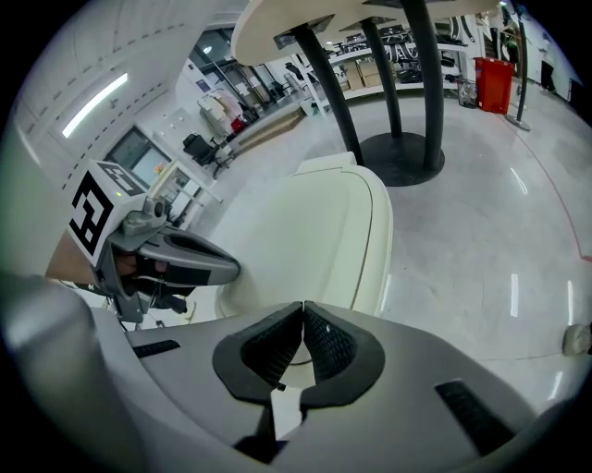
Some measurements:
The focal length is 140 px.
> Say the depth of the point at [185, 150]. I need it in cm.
about 214.3 cm
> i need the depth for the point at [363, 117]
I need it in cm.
about 105.1 cm
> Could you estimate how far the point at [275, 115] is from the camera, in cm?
about 214.0 cm
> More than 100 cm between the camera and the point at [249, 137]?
yes
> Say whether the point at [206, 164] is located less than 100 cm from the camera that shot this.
no
